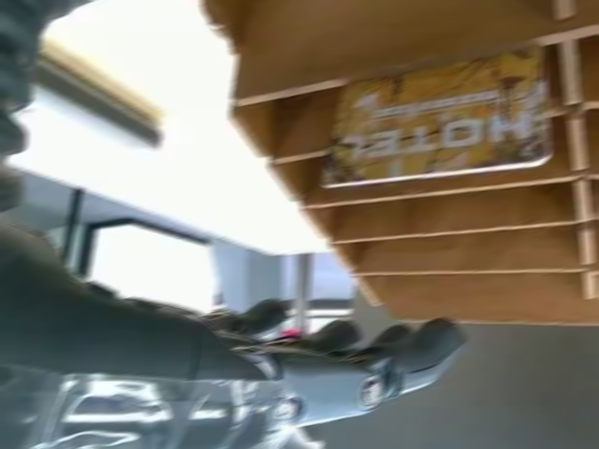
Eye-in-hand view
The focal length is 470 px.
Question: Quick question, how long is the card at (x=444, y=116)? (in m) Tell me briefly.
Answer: The span of the card at (x=444, y=116) along its longest direction is 0.052 meters.

